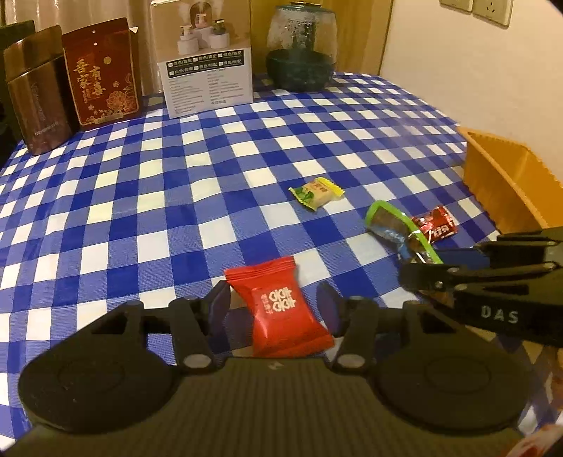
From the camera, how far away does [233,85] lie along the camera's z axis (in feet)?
1.153

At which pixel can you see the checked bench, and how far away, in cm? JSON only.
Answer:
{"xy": [176, 197], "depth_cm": 23.7}

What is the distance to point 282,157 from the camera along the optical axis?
0.938 feet

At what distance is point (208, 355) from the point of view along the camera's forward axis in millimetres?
63

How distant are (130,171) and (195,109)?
154 mm

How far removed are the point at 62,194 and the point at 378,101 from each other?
20.65 inches

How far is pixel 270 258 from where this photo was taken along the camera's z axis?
195 millimetres

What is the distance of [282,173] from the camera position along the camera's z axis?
265 millimetres

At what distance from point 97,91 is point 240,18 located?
0.234 meters

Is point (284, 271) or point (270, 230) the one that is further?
point (270, 230)

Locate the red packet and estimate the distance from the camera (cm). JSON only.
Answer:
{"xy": [282, 309], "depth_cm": 14.0}

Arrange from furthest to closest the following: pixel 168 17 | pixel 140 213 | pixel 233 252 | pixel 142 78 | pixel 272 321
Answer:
pixel 142 78 → pixel 168 17 → pixel 140 213 → pixel 233 252 → pixel 272 321

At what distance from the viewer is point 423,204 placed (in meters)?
0.245

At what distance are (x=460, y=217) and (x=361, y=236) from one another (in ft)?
0.438

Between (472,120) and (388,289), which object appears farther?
(472,120)

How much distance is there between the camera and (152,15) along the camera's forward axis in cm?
23.2

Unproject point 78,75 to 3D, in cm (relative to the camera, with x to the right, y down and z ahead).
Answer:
(-28.6, -21.5, 25.9)

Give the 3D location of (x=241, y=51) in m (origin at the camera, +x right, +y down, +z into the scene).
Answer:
(-0.046, -0.242, 0.314)

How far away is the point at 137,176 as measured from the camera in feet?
0.839
